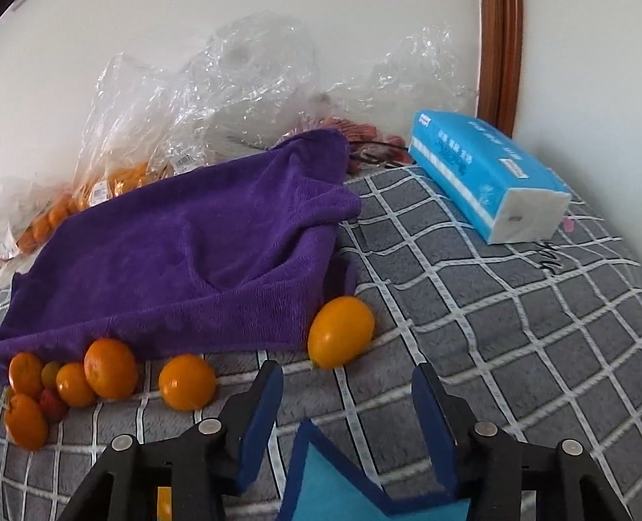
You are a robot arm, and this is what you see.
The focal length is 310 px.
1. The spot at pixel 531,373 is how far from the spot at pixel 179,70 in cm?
approximately 51.9 centimetres
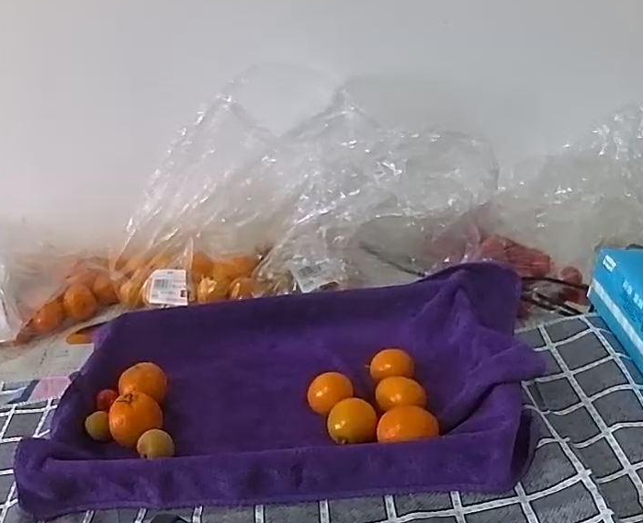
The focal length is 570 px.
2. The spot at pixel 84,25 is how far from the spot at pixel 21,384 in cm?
approximately 39.6 centimetres
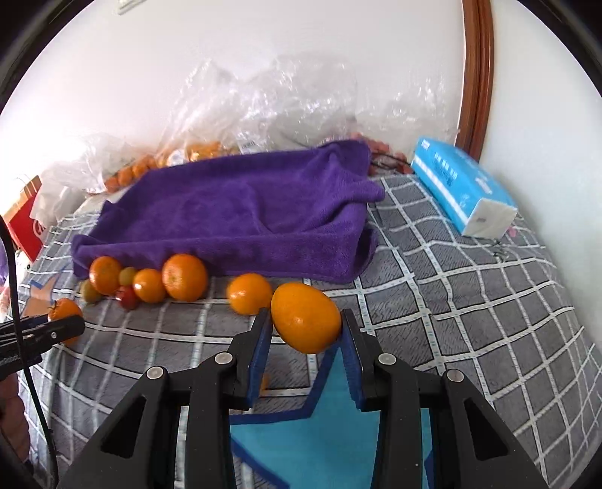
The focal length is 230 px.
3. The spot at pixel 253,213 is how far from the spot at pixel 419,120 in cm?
approximately 35.2 centimetres
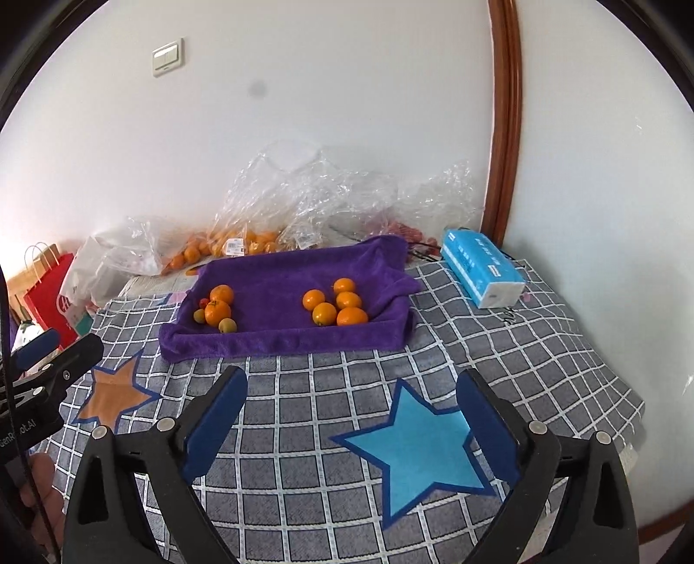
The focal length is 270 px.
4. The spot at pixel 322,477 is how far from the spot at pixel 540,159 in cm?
approximately 69.2 centimetres
